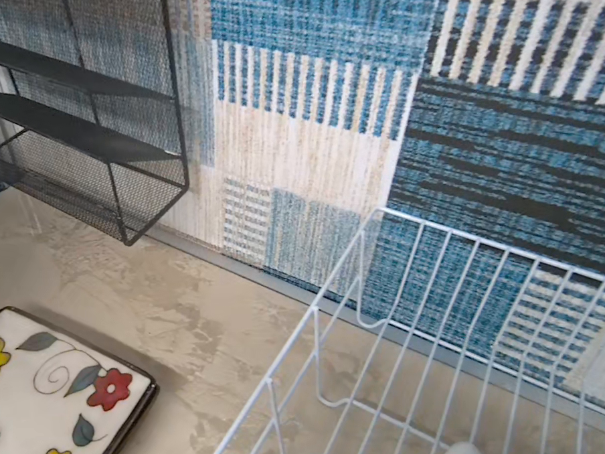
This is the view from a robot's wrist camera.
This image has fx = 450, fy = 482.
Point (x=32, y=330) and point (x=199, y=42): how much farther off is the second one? 77 mm.
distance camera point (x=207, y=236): 642 mm.
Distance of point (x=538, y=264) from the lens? 480 mm.
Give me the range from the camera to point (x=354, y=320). 562 mm.
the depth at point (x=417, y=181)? 490 mm.
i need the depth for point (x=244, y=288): 571 mm.
